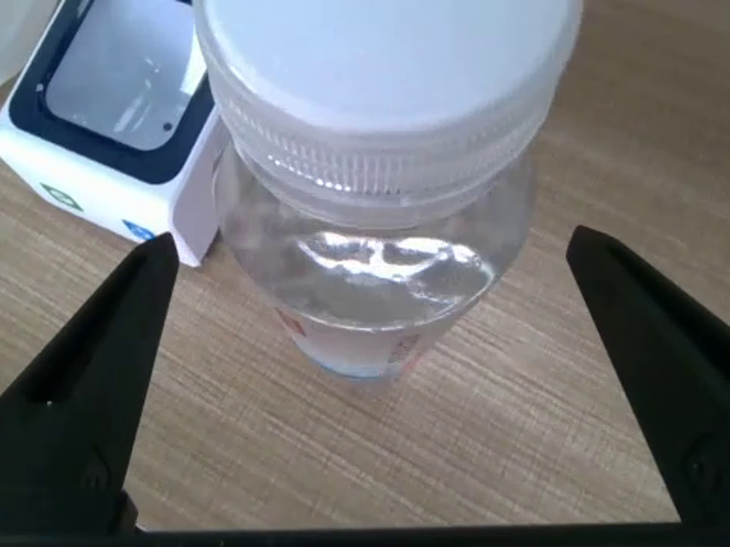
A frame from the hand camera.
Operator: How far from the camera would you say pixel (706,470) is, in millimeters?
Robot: 80 millimeters
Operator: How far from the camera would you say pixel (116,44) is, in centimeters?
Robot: 19.7 centimeters
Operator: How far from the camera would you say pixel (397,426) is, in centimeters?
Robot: 22.5 centimeters
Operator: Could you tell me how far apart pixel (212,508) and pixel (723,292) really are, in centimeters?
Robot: 25.5 centimeters
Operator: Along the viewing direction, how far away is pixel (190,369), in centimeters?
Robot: 22.8 centimeters
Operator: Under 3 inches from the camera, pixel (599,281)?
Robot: No
